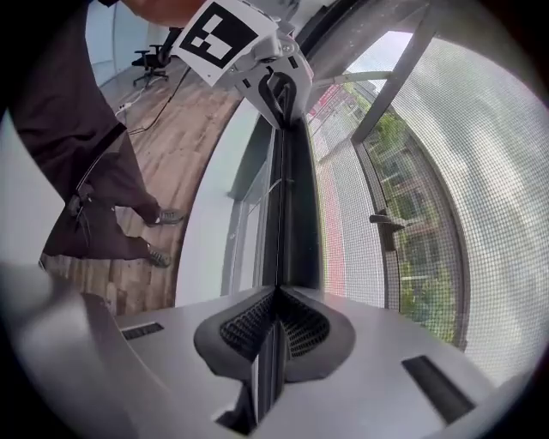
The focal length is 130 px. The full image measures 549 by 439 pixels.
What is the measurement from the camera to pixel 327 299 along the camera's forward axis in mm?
72

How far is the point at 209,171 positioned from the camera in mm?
1039

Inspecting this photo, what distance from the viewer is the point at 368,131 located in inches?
14.08

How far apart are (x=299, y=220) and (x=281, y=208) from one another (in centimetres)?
2.4

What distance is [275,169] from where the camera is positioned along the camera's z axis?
15.4 cm

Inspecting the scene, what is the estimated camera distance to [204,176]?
3.320ft

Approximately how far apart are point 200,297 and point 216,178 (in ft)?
3.190

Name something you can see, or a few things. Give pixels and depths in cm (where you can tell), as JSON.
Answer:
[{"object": "handle", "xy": [387, 222]}, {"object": "bar", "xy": [287, 206], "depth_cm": 14.1}]

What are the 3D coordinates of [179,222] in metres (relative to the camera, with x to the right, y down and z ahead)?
(-0.770, -0.003, 0.895)

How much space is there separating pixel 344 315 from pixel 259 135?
2.035 ft

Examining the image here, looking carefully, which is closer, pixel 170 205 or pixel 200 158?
pixel 170 205

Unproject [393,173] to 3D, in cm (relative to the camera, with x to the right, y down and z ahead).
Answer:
(35.6, -15.0, 29.9)

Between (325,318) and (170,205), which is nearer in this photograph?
(325,318)

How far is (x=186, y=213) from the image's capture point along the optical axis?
93.7 centimetres

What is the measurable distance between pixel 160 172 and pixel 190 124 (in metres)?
0.727

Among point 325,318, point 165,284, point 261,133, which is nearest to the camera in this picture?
point 325,318

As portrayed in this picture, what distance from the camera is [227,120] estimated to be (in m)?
1.352

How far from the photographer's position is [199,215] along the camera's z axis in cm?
92.3
